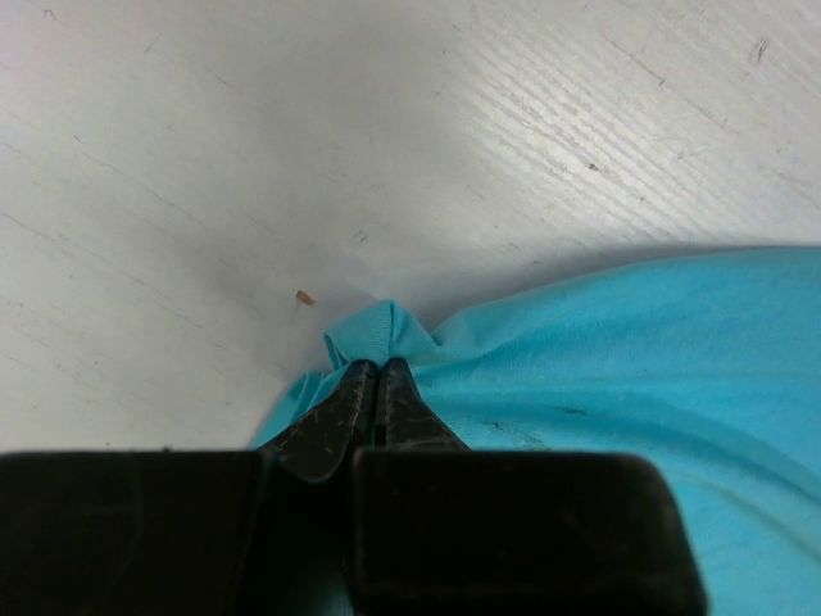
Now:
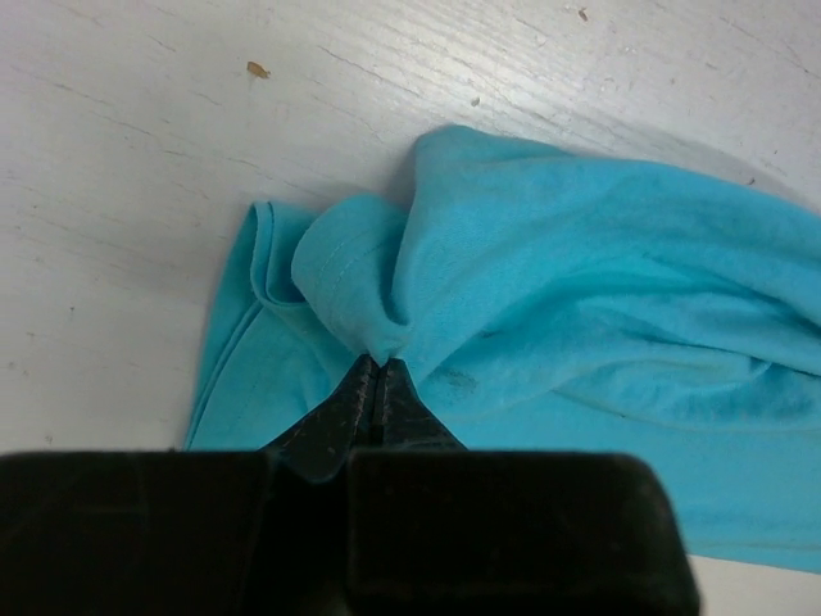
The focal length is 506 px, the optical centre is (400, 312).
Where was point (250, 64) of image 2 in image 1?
[299, 293]
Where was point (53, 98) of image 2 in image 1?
[129, 287]
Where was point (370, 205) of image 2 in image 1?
hidden
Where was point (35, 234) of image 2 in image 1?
[90, 381]
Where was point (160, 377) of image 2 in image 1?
hidden
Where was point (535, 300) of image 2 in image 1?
hidden
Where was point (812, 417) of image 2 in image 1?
out of view
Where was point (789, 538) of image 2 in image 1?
out of view
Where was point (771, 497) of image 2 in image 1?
out of view
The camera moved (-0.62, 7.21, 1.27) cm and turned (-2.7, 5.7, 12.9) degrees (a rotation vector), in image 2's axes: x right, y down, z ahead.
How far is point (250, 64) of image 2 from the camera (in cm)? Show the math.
Match in image 1: (299, 293)
Lens distortion: small
Corrected for the turn = (299, 293) rotated by (2.7, -5.7, -12.9) degrees = (241, 298)
Parallax in y = 298 - 64 = 234 px
Pixels from centre = 298 - 312 = -14 px
Depth = (focal length * move down - pixels from centre * move ahead) / parallax = (506 * 7.21 - (-14) * 1.27) / 234 = (3648.26 - (-17.78)) / 234 = 3666.04 / 234 = 15.7 cm
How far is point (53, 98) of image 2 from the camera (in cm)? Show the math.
Match in image 1: (129, 287)
Lens distortion: small
Corrected for the turn = (129, 287) rotated by (2.7, -5.7, -12.9) degrees = (59, 332)
Parallax in y = 332 - 98 = 234 px
Pixels from centre = 332 - 312 = 20 px
Depth = (focal length * move down - pixels from centre * move ahead) / parallax = (506 * 7.21 - 20 * 1.27) / 234 = (3648.26 - 25.4) / 234 = 3622.86 / 234 = 15.5 cm
